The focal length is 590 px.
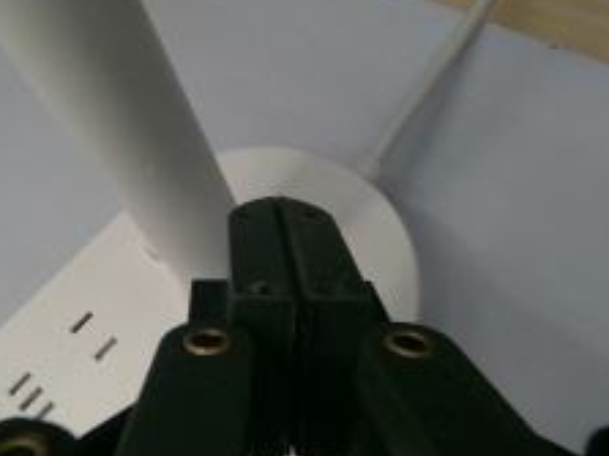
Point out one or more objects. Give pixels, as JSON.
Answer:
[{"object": "white cord", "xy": [457, 45]}]

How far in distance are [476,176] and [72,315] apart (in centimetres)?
13.8

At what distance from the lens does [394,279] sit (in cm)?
16.2

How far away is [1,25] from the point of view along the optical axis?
7.6cm

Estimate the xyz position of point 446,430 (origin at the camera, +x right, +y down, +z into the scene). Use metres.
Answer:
(0.013, 0.019, 0.060)

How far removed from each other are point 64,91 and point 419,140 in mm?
153

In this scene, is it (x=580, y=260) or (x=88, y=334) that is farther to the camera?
(x=580, y=260)

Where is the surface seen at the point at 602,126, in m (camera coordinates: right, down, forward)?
(0.095, -0.033, 0.208)

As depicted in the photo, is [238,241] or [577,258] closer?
[238,241]

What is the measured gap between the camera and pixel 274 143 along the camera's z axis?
0.228m

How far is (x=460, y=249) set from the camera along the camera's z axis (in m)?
0.195

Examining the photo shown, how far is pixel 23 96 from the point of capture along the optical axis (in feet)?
0.882

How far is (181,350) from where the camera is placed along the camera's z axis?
6.8cm

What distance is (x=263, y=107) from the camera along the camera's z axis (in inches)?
9.35

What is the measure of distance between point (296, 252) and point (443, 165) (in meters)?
0.135

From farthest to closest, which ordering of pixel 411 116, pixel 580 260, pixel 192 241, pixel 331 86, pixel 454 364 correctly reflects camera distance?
1. pixel 331 86
2. pixel 411 116
3. pixel 580 260
4. pixel 192 241
5. pixel 454 364

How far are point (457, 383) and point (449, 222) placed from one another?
13.8 cm

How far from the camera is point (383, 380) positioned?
0.223ft
